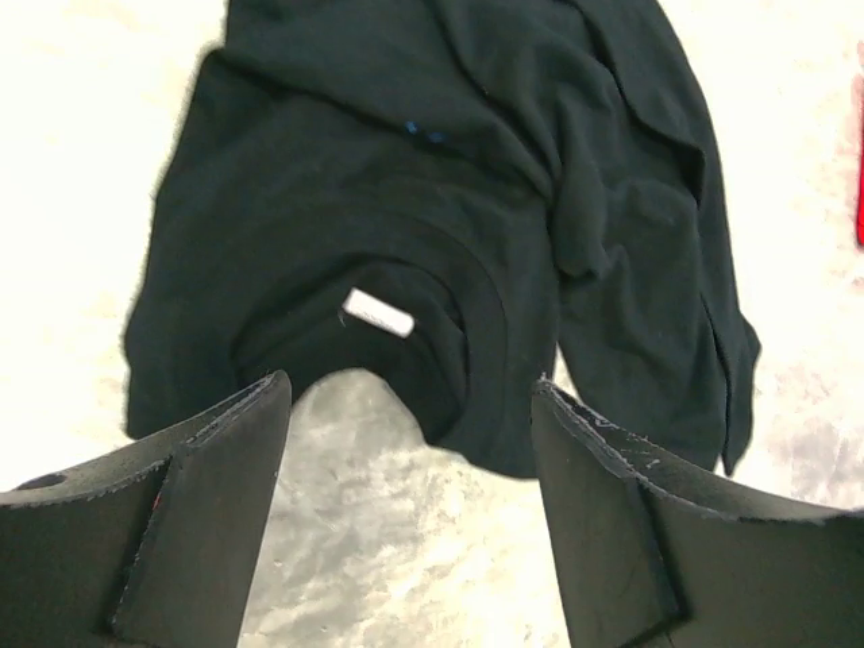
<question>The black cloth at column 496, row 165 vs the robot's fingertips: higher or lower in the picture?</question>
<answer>The black cloth at column 496, row 165 is higher in the picture.</answer>
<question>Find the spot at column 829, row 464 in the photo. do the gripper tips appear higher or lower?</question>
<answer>The gripper tips are higher in the photo.</answer>
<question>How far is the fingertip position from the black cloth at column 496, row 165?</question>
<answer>0.151 m away.</answer>
